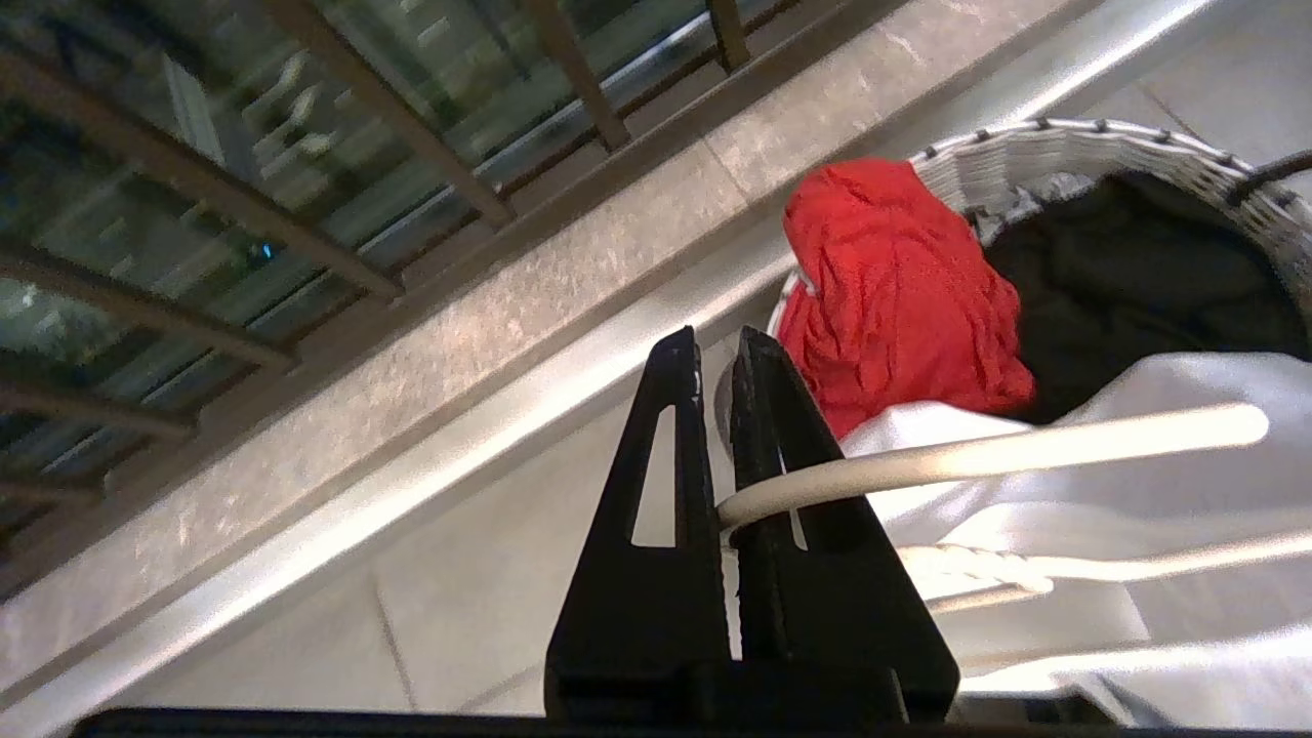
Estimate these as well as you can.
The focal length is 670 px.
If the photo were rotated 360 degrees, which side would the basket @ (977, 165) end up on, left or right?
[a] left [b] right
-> [b]
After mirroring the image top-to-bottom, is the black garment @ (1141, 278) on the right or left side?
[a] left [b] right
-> [b]
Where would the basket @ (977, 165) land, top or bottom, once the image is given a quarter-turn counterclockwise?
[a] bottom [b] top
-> [b]
